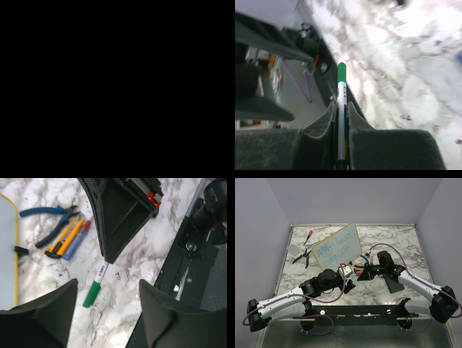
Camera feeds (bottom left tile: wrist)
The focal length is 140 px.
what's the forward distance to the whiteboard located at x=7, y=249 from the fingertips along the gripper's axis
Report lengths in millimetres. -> 133 millimetres.
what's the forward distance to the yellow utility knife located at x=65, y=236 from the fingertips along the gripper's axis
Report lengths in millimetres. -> 195 millimetres.
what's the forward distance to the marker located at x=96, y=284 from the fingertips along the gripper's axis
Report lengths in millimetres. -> 20 millimetres.
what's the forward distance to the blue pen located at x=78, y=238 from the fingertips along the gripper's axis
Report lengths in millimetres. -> 191 millimetres.
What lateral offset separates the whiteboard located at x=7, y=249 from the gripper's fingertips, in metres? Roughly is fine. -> Left by 0.22 metres.
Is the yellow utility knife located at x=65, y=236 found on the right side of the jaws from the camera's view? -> No.
